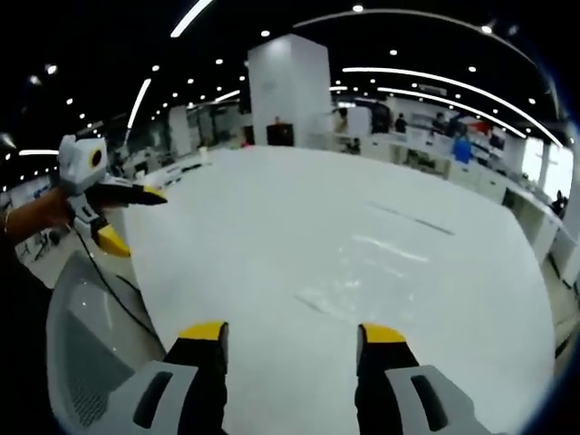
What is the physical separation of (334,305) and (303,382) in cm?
12.3

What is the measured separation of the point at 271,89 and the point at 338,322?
9.683 ft

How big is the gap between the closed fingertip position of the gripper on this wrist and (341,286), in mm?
178

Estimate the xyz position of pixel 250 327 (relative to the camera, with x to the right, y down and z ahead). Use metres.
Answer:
(-0.055, 0.135, 0.232)

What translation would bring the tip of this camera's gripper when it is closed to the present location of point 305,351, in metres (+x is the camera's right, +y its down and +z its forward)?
(0.007, 0.097, 0.074)

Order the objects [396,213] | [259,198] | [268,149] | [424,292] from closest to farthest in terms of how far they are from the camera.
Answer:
[424,292]
[396,213]
[259,198]
[268,149]

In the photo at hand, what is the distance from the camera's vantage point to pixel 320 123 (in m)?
2.39

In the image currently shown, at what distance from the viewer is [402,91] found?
3.69 meters

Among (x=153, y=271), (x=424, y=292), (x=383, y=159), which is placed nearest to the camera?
(x=424, y=292)

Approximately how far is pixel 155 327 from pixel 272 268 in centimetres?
22.9

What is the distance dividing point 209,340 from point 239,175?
794 mm

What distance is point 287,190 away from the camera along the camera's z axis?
0.61 m

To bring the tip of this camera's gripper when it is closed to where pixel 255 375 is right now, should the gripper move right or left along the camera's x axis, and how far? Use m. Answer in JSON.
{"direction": "left", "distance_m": 0.054}

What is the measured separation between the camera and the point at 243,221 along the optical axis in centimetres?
46.5

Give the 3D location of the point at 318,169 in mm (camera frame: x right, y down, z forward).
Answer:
(119, -257, 811)

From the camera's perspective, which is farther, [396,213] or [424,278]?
[396,213]

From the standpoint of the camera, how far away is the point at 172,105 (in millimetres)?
3434

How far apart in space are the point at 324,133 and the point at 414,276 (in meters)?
2.71

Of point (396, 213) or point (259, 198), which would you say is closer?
point (396, 213)

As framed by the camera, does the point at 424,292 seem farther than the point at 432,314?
Yes

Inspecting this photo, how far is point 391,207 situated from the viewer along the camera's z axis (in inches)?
19.73

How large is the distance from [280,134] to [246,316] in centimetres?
253.7

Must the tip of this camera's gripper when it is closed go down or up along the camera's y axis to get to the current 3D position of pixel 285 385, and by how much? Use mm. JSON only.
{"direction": "down", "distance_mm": 124}

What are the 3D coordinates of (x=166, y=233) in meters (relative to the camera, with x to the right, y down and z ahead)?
(-0.333, 0.013, 0.432)

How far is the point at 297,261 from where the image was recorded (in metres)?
0.34

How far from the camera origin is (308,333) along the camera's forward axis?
0.732 ft

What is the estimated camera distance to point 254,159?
1.04 meters
